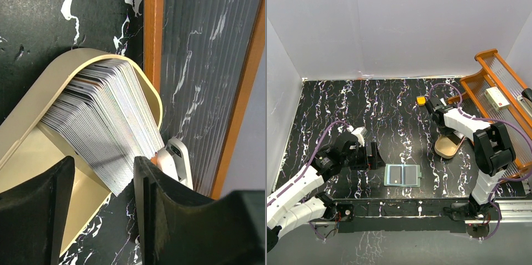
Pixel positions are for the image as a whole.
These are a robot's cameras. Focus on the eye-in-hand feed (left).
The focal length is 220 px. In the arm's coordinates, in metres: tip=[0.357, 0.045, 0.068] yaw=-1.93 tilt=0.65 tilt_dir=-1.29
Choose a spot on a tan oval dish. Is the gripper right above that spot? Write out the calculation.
Tan oval dish: at (21, 138)
Going straight down, the gripper lands at: (103, 159)
Gap right in the image ≈ -0.047 m
Gap up in the image ≈ 0.026 m
Image right, in the arm's axes = (cos(yaw), sin(yaw)) = (cos(-1.93), sin(-1.93)) = (-0.352, -0.936)
Image up, in the arm's axes = (-sin(yaw), cos(yaw)) = (0.936, -0.352)
Move = gap right · image right + gap up · image up = -0.047 · (-0.352, -0.936) + 0.026 · (0.936, -0.352) = (0.041, 0.035) m
Target = tip + move = (0.357, 0.045) + (0.041, 0.035) = (0.398, 0.080) m
Length of the move = √(0.041² + 0.035²) = 0.054 m
Lined up (within 0.02 m)? 0.054 ≥ 0.02, so no
